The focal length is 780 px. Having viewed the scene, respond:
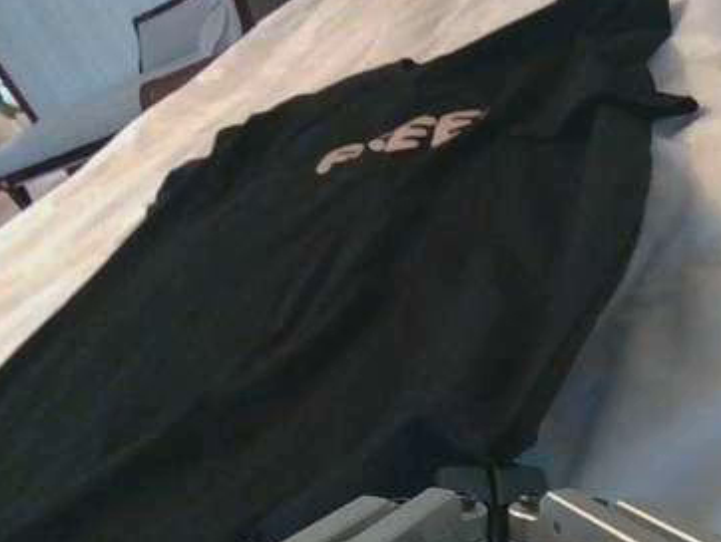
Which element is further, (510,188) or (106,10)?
(106,10)

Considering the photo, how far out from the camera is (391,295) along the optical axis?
0.461 meters

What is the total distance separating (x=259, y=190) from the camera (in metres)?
0.713

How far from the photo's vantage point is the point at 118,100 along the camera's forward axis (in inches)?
146.20

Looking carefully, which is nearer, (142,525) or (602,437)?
(602,437)

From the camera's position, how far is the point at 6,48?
4.578 m

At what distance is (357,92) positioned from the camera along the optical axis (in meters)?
0.820

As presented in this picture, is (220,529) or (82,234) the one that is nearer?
(220,529)

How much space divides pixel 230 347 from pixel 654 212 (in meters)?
0.266

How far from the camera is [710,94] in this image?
1.643 feet

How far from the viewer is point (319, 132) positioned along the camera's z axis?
776mm

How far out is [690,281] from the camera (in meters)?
0.354

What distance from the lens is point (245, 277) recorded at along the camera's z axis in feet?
1.862

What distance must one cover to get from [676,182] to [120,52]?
4.345 m

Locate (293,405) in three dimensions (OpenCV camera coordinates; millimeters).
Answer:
(-34, 70, 412)

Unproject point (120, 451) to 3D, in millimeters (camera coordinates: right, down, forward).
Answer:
(-123, 94, 418)

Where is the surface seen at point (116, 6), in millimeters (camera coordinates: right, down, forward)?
(-1245, -1361, 4235)

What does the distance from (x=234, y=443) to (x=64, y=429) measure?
15.7 centimetres

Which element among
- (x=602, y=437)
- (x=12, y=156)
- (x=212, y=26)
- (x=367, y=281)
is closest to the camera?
(x=602, y=437)

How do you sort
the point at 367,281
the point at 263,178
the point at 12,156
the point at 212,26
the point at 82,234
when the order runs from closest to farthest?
the point at 367,281
the point at 263,178
the point at 82,234
the point at 212,26
the point at 12,156

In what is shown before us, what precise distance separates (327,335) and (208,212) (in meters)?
0.302

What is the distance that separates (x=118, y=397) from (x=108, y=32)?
13.831ft

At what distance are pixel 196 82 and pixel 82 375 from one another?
3.100 ft
